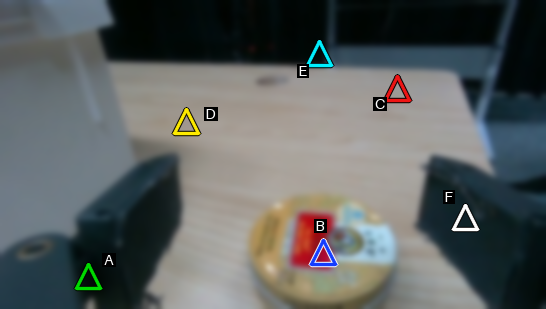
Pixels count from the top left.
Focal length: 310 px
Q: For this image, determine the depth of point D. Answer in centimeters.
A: 35.4 centimeters
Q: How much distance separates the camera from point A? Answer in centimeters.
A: 6.3 centimeters
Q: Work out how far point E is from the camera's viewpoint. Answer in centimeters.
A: 188.9 centimeters
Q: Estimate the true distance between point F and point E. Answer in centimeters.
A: 193.2 centimeters
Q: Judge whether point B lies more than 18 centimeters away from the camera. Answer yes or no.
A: no
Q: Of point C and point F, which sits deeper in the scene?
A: point C
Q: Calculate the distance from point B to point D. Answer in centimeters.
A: 25.7 centimeters
